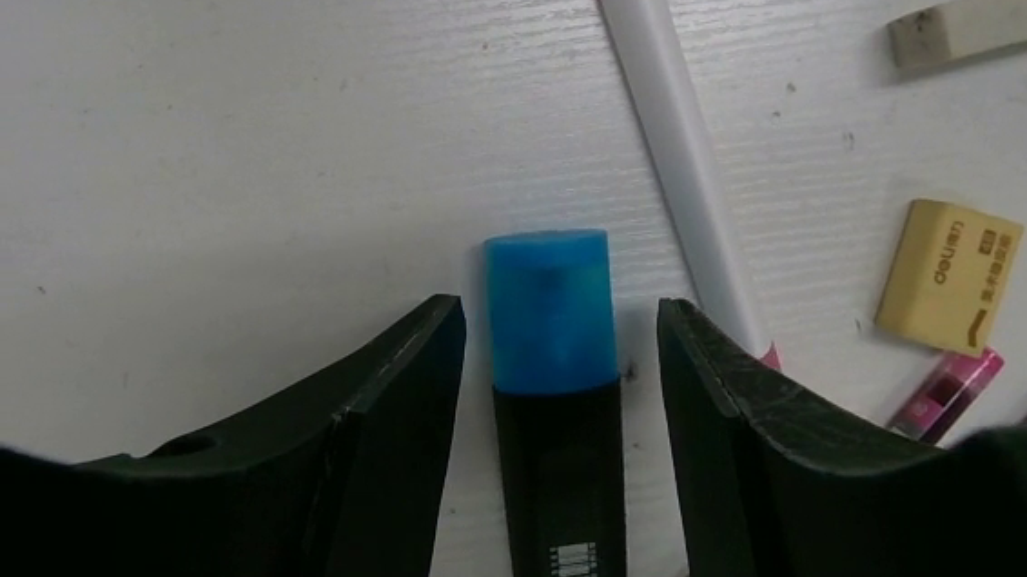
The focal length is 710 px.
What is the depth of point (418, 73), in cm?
15.1
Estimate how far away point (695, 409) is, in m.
0.10
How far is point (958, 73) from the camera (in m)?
0.17
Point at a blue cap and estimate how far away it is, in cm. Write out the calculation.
Pixel: (550, 291)
Edge pixels: (544, 232), (557, 395)
Size in the image = sqrt((557 - 544)**2 + (395 - 232)**2) = 164 px
Actual size ~ 3.3 cm
Distance = focal length * actual size / size in the image = 710 * 3.3 / 164 = 14.3 cm
